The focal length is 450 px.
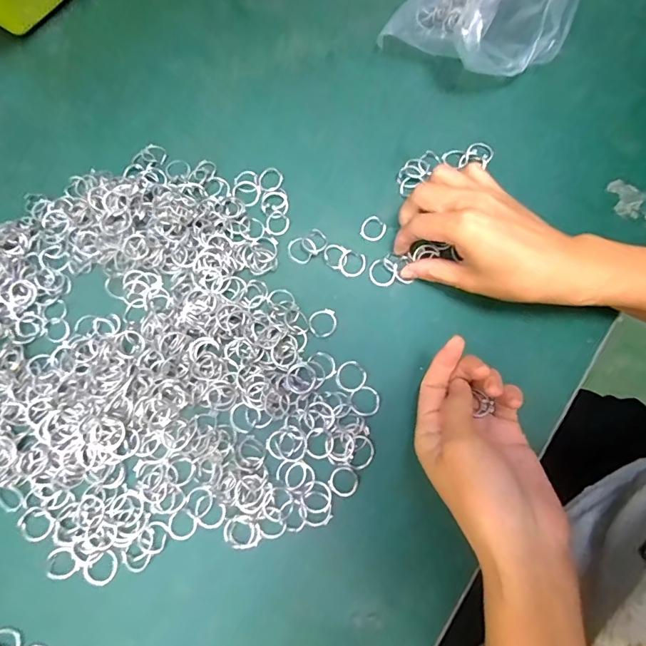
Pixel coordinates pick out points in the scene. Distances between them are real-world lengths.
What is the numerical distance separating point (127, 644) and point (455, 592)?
21.1 cm

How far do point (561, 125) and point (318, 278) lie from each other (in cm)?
24.5

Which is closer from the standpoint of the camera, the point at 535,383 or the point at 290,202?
the point at 535,383

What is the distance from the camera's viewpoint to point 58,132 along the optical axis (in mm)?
408

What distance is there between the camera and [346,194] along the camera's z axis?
1.224ft

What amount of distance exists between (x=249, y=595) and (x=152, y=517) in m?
0.083

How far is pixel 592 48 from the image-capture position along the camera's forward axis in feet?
1.326

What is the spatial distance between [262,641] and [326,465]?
0.112 m

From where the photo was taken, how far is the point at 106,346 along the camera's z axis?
0.332 m

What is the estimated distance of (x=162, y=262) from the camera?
348 mm

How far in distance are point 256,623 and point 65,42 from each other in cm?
52.0

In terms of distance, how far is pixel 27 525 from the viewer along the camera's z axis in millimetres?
305

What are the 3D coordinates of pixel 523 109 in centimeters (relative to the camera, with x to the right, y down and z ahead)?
(17.1, -18.3, 38.4)

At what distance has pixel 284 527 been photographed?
30.0cm

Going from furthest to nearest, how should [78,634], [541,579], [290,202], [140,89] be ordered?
[140,89] > [290,202] > [78,634] > [541,579]

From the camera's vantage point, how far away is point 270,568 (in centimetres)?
29.3

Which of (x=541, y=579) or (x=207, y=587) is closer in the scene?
(x=541, y=579)

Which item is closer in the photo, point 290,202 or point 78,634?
point 78,634

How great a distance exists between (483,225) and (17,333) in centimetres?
34.6

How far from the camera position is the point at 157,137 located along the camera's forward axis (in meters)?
0.397

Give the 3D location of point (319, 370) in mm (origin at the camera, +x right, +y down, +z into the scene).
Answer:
(-3, 35, 331)

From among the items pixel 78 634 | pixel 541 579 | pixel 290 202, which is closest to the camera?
pixel 541 579

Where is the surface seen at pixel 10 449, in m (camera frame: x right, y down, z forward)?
(-0.216, 0.087, 0.310)
